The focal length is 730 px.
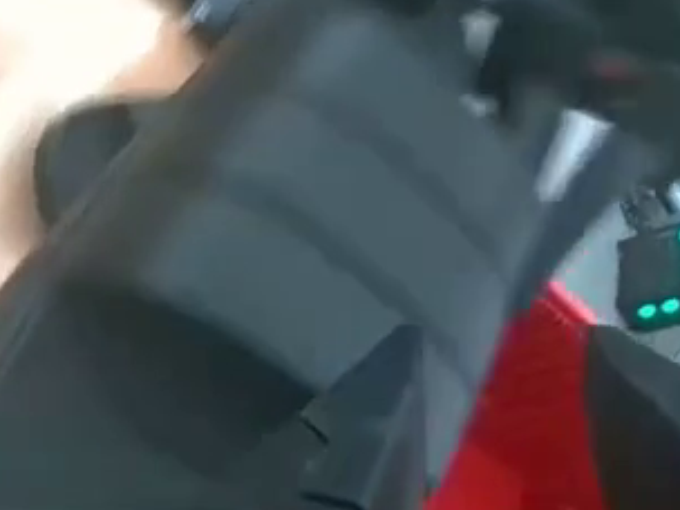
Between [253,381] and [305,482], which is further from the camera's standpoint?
[253,381]

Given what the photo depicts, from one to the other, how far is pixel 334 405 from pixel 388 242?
0.229ft

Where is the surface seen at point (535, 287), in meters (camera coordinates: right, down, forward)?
(0.052, 0.009, 0.188)

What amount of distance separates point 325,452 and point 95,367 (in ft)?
0.286

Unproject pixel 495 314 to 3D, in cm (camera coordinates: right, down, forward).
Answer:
(3.6, 1.3, 16.2)

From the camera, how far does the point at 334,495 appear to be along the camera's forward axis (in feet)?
0.205

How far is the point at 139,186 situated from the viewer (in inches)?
5.81

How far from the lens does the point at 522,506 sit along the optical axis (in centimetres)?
74.2

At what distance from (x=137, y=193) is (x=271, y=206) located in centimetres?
2.8

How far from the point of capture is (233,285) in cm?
13.4

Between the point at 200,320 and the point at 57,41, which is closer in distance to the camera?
the point at 200,320

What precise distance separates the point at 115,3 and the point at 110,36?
3.1 cm

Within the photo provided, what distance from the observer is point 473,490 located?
0.702 metres

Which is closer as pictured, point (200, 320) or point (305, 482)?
point (305, 482)

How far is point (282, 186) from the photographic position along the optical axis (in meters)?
0.141

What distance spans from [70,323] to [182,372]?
2.3 centimetres

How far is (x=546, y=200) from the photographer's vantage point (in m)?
0.185

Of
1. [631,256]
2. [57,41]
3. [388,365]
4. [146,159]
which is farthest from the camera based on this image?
[631,256]

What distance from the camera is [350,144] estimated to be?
5.82 inches

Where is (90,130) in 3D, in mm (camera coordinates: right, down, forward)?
(-158, -80, 483)

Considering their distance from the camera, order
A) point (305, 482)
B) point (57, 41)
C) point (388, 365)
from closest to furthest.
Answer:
point (305, 482) < point (388, 365) < point (57, 41)

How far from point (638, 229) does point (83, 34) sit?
4316mm

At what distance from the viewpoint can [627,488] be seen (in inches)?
3.28
